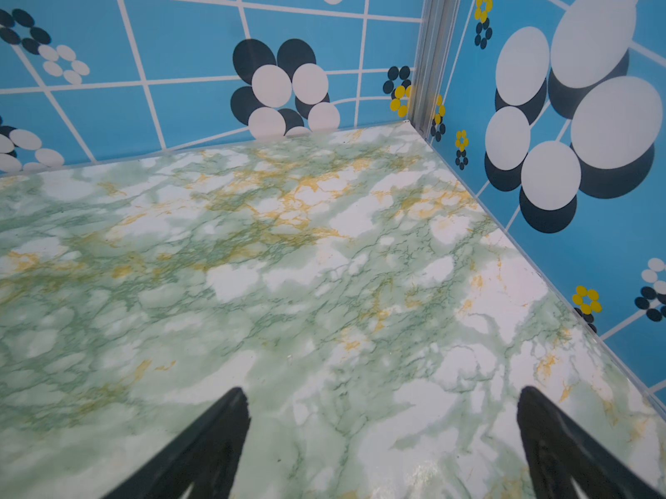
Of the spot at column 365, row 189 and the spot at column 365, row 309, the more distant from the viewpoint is the spot at column 365, row 189.
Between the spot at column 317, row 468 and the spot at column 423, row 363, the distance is 10.4 centimetres.
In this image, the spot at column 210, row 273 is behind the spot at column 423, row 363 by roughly 6.1 centimetres.
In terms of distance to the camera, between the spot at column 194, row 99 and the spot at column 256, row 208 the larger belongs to the spot at column 194, row 99.
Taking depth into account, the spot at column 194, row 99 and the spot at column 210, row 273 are 25.6 centimetres apart.
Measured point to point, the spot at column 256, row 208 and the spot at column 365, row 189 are 13.6 centimetres apart.
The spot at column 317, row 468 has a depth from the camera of 19.5 centimetres.
